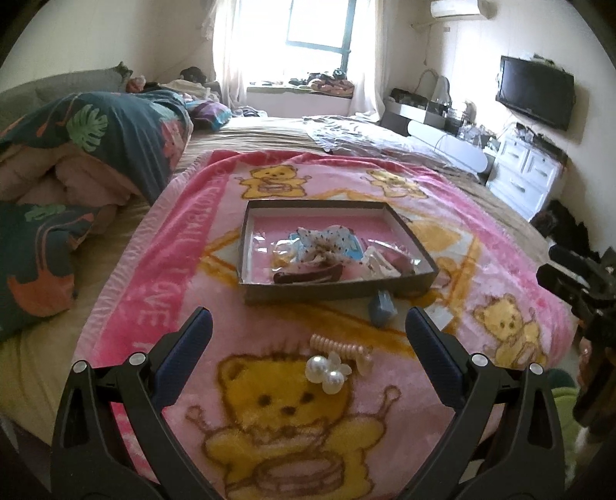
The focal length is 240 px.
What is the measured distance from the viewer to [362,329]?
0.941 ft

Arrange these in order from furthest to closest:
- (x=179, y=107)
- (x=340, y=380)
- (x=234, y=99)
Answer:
1. (x=234, y=99)
2. (x=179, y=107)
3. (x=340, y=380)

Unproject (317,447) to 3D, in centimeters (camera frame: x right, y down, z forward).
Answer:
(1.0, 19.6, 16.7)

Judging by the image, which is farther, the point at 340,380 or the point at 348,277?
the point at 348,277

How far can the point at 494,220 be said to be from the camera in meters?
0.60

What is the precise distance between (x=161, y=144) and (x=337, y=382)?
58.2cm

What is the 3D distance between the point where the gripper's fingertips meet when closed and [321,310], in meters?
0.19

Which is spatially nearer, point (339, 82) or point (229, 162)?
point (229, 162)

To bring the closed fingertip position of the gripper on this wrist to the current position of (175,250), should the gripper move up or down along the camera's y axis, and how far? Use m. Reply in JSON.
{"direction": "up", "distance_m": 0.025}

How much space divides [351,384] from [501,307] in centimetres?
32.9

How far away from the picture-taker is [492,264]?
432 millimetres

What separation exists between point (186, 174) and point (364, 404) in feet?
2.15

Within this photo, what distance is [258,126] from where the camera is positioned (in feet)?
4.13

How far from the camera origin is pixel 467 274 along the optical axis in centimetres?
39.5

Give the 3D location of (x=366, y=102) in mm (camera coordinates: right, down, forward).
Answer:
(736, -1794, 2521)

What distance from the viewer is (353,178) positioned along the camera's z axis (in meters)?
0.70

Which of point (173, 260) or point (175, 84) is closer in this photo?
point (173, 260)

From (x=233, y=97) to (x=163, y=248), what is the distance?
8.391 feet

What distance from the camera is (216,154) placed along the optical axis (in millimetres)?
698

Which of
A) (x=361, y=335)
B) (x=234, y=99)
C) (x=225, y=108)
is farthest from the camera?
(x=234, y=99)

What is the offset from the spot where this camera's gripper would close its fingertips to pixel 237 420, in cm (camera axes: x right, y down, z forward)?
(-6.9, 13.9, 4.9)

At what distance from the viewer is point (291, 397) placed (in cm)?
20.8

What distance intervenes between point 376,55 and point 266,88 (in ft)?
4.59

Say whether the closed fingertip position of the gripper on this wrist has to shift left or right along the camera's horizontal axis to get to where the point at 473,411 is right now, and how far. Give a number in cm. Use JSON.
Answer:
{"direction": "right", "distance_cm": 4.8}

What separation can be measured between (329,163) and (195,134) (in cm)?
82.3

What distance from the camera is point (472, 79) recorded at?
153.4cm

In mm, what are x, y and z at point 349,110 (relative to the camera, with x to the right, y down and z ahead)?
(539, -1743, 2676)
